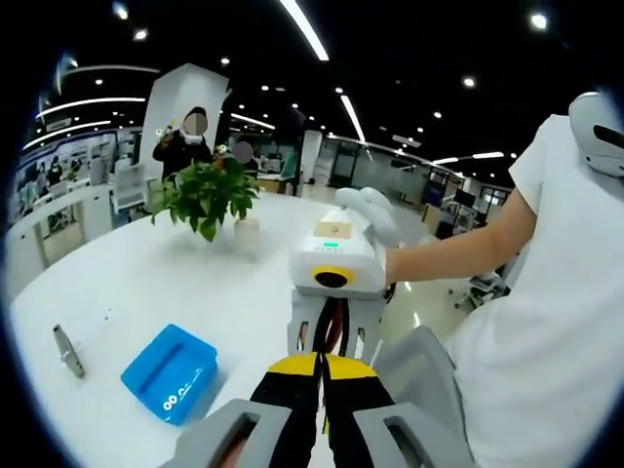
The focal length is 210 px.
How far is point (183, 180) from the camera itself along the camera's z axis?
518 mm

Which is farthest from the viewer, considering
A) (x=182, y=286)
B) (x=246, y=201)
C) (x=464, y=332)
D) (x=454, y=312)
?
(x=454, y=312)

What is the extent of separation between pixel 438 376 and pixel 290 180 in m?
1.863

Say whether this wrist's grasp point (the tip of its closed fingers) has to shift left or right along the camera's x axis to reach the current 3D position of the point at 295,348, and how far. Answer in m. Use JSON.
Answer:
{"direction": "left", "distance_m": 0.027}

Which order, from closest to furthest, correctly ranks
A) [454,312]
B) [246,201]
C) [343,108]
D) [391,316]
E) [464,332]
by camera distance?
1. [464,332]
2. [246,201]
3. [391,316]
4. [454,312]
5. [343,108]

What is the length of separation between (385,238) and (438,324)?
2157 millimetres

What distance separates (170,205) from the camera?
510mm

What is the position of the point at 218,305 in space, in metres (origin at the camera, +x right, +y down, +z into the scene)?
(-0.257, 0.128, 0.449)

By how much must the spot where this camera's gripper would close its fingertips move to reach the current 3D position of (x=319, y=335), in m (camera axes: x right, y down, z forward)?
(-0.007, 0.011, 0.049)

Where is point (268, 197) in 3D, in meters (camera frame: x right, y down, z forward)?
(-0.431, -0.442, 1.537)

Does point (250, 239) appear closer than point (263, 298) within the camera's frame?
No

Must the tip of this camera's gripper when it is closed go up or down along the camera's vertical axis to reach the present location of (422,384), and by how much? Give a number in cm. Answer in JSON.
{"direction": "down", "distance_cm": 15.1}

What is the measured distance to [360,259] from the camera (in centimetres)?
12.3

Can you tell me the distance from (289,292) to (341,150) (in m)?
5.565

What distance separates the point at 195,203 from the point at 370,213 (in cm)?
59.9

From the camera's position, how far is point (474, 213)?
4077mm

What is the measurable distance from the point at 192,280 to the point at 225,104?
154.13 inches

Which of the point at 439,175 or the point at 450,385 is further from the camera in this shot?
the point at 439,175

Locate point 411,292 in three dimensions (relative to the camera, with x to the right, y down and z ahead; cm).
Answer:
(105.5, 47.0, 227.0)

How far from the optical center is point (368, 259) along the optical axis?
124mm

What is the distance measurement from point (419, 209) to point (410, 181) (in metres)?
0.810

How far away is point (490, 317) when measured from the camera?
222 millimetres

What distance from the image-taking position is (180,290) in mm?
452

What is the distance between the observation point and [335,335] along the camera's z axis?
0.635 feet

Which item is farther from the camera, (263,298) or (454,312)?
(454,312)

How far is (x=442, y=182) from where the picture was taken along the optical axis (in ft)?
16.258

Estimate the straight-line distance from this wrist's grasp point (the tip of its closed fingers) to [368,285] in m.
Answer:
0.052
